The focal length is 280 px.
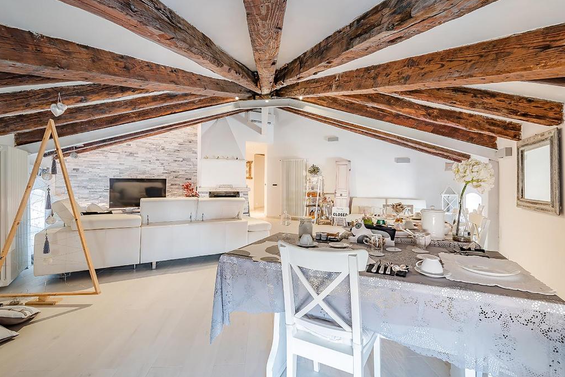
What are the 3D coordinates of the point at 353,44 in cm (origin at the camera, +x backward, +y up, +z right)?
(-190, 99, 49)

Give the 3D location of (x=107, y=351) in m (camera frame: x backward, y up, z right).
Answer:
(-2.07, -1.22, -1.31)

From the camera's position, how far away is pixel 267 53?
7.36ft

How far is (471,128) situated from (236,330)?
3.50m

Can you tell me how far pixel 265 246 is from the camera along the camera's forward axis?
1.99 meters

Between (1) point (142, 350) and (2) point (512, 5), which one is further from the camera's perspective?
(1) point (142, 350)

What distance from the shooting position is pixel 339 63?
2.27m

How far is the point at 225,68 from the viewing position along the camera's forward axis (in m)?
2.56

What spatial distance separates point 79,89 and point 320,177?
6640 mm

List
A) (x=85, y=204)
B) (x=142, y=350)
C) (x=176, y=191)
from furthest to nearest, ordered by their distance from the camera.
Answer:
(x=176, y=191) → (x=85, y=204) → (x=142, y=350)

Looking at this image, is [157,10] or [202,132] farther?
[202,132]

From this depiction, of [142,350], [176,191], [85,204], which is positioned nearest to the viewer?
[142,350]

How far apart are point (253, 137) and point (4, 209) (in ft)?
21.3

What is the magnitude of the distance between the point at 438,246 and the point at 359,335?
3.64 feet

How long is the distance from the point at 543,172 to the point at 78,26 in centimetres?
414

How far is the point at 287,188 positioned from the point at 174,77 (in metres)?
6.64

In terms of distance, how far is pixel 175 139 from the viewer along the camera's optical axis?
26.0 feet

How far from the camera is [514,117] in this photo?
2608 mm

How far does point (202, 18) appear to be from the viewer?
1.94 metres

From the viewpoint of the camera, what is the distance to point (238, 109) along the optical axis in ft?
22.0

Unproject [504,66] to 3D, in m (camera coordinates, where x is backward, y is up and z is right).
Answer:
(-1.74, 0.77, 1.39)

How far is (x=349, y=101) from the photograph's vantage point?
13.9 feet

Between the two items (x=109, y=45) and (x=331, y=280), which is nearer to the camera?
(x=331, y=280)
